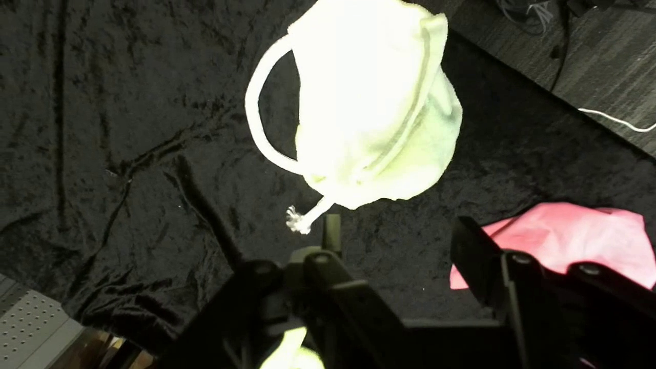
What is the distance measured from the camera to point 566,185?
40.1 cm

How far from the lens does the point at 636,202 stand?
395 mm

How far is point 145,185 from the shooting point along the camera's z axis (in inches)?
18.70

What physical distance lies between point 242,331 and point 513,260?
0.088 meters

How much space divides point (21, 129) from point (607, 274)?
58.6 cm

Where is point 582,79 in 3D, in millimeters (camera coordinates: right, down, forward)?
(769, -326, 1142)

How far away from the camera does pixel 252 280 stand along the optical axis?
4.35 inches

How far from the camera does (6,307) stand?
3.489 feet

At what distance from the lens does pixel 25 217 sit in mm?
518

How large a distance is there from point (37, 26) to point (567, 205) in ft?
1.971

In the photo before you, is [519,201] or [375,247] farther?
[375,247]

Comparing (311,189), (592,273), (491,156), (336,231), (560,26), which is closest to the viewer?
(592,273)

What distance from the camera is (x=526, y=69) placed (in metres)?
1.136

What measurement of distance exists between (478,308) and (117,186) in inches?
19.14

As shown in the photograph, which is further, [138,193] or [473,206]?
[138,193]

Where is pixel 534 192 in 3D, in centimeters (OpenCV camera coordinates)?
(22.3, 0.7, 40.9)

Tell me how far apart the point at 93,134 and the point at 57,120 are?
4.4 cm

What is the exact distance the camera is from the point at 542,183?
1.324ft

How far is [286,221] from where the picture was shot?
466mm

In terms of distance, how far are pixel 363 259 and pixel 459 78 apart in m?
0.238

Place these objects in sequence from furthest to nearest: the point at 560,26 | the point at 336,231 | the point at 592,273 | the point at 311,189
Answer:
the point at 560,26 → the point at 311,189 → the point at 336,231 → the point at 592,273

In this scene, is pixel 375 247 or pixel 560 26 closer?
pixel 375 247

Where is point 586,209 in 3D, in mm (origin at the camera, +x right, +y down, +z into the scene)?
(265, 24, 389)
